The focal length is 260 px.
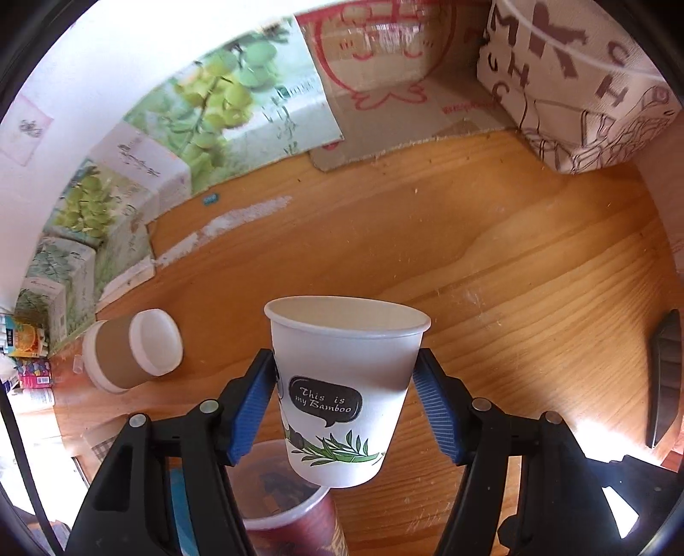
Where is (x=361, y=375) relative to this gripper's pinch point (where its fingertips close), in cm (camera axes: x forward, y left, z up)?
(-4.7, -0.6, 0.5)

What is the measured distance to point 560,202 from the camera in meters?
0.152

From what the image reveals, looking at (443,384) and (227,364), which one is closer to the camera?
(443,384)

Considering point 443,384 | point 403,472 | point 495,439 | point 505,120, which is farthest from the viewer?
point 505,120

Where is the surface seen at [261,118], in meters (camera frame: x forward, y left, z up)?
(0.200, 0.075, 0.155)

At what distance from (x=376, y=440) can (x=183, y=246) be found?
221mm

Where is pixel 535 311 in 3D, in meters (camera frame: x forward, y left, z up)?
(0.147, -0.135, -0.018)

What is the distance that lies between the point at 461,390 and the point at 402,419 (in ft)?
0.292

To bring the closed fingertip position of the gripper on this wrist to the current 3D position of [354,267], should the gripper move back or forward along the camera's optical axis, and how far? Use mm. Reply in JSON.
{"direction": "forward", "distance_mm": 45}

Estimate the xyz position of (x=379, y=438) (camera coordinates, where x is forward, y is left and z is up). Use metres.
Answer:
(0.097, -0.015, -0.064)

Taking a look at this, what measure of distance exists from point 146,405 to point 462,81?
1.504ft

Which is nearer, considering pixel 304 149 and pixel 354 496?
pixel 354 496

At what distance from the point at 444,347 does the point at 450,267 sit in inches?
2.07

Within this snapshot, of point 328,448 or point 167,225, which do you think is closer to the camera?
point 328,448

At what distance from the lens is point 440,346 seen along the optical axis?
157mm

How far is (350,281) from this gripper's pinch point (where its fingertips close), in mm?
58

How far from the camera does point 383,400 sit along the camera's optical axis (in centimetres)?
8.9

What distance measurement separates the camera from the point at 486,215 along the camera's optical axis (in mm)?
164

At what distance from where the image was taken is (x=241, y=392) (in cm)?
8.1

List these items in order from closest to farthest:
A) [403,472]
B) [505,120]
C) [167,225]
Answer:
[403,472], [505,120], [167,225]

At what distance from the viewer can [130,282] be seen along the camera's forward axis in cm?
21.9

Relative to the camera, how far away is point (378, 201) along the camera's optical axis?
18.0 cm

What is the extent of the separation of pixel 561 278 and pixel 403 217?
0.131 meters

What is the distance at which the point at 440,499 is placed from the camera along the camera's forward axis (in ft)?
0.448

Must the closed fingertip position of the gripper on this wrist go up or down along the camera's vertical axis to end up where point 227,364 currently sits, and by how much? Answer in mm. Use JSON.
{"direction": "down", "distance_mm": 26}

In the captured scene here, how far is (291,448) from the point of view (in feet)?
0.332

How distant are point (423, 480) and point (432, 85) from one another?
334 mm
